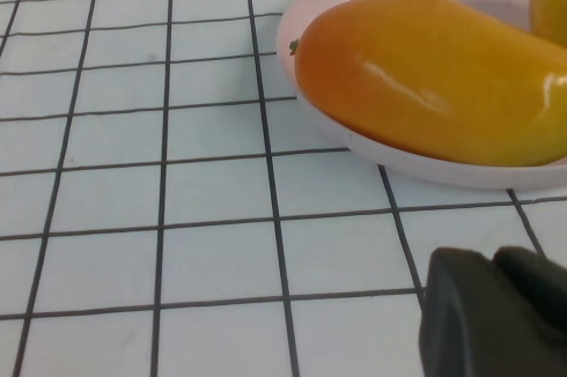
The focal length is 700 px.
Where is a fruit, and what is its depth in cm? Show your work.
Position in the image: (421, 73)
Endpoints: (419, 153), (468, 7)
Apparent size = √((468 - 419)² + (153 - 7)²) = 154 px
Real size ≈ 6.4 cm
Distance from the camera = focal length × real size / apparent size = 700 × 6.4 / 154 = 29.1 cm
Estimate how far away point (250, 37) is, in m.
0.38
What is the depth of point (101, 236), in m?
0.28
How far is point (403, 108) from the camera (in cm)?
27.7
